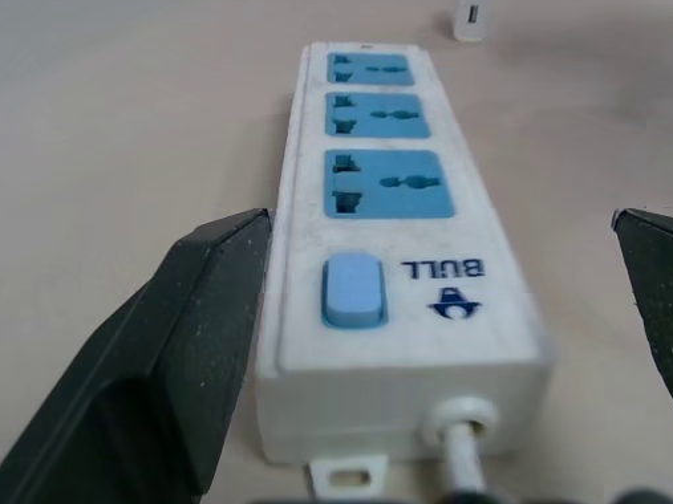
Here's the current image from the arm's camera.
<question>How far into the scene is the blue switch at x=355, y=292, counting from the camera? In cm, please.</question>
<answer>approximately 10.6 centimetres</answer>
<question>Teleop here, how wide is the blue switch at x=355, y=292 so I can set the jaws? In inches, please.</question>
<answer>approximately 0.5 inches</answer>
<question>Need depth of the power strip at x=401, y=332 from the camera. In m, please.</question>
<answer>approximately 0.102 metres</answer>
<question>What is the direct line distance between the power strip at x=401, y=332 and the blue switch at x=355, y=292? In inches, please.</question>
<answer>approximately 0.5 inches</answer>
